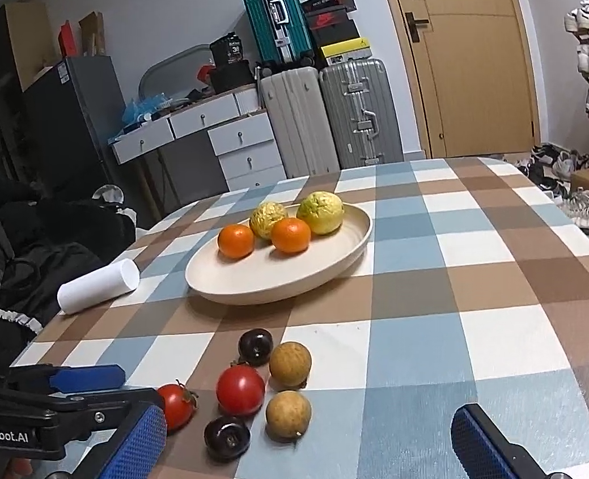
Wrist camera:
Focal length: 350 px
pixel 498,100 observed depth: 78 inches
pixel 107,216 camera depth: 36 inches
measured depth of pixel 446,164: 22 inches
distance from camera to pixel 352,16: 75 inches
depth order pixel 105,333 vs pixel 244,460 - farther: Pixel 105,333
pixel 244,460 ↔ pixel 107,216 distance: 36 inches
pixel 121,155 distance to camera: 76 inches
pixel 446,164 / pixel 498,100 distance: 79 inches
